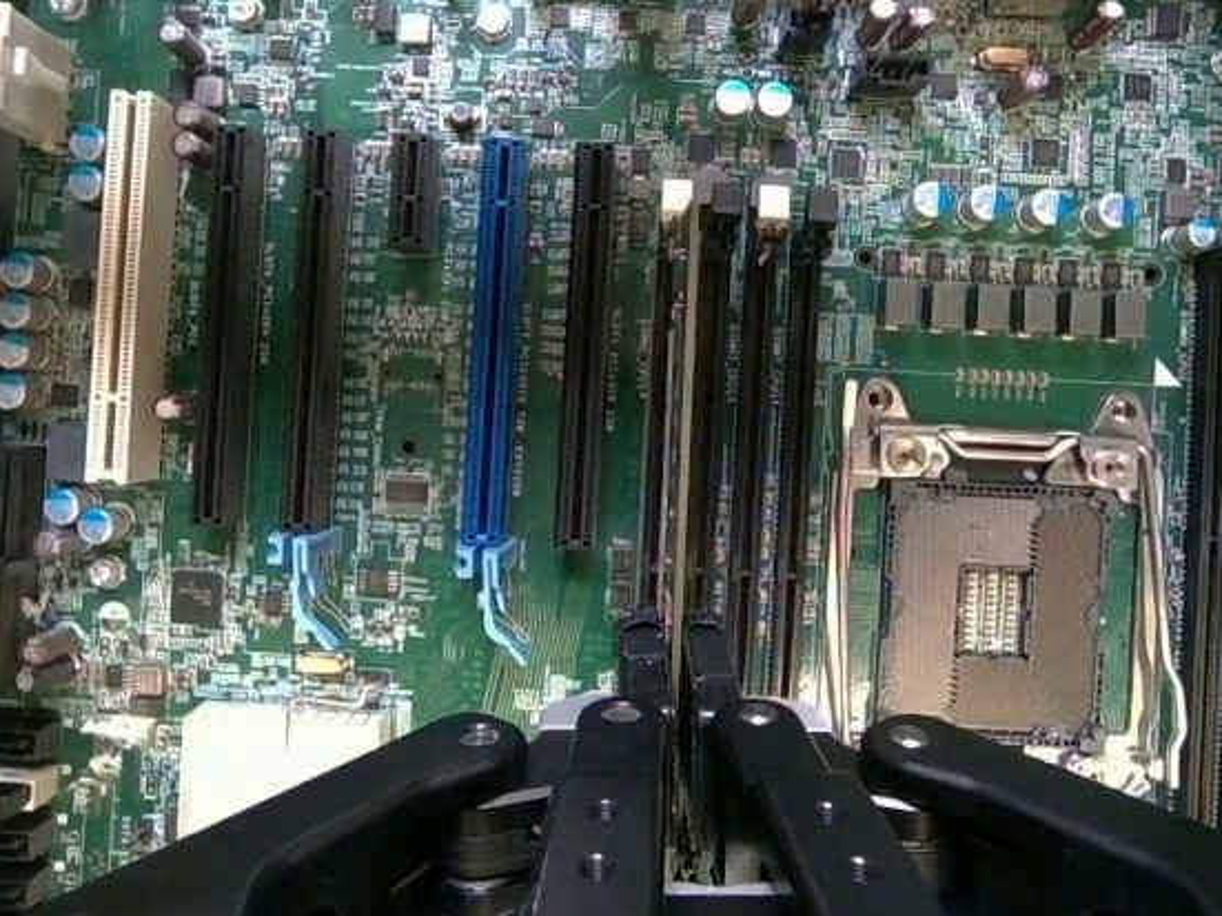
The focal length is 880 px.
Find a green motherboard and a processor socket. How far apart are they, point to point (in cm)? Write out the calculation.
Green motherboard: at (402, 300), depth ≈ 20.2 cm
Processor socket: at (996, 579), depth ≈ 19.7 cm
Difference in the image plane ≈ 15.0 cm
Depth difference = 20.2 − 19.7 = 0.5 cm
Total distance = √(difference in the image plane² + depth difference²) = √(15.0² + 0.5²) = 15.0 cm
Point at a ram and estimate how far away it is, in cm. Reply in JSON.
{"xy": [675, 415], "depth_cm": 19.8}
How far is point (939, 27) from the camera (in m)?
0.201
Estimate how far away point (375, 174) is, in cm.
20.2
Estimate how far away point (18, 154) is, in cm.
20.2
